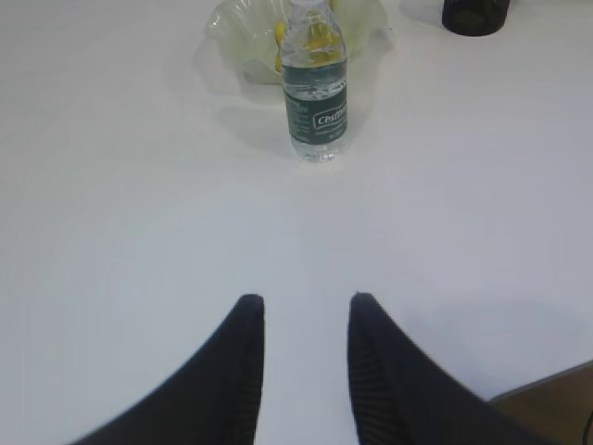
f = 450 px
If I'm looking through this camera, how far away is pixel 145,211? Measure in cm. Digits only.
42.2

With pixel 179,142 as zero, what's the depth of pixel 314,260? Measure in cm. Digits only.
-10.8

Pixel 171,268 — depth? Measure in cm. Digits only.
38.1

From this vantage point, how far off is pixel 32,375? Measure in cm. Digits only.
33.7

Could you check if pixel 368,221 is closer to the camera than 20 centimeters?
No.

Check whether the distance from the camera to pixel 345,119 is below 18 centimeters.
No.

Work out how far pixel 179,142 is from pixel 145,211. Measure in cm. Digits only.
9.3

